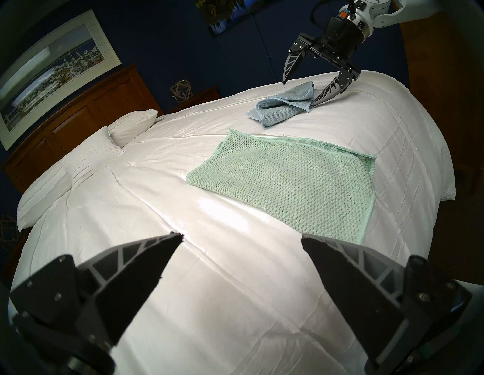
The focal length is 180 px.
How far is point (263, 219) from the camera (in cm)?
21.1
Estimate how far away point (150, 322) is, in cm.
15.5
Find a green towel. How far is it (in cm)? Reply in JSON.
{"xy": [315, 185], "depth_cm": 22.1}
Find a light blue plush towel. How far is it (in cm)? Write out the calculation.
Location: (273, 110)
Edges: (253, 118), (313, 94)
Apparent size = sqrt((313 - 253)^2 + (118 - 94)^2) = 65 px
Physical size: about 14.3 cm
Depth = focal length * physical size / apparent size = 180 * 14.3 / 65 = 39.6 cm
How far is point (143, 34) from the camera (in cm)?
159.7
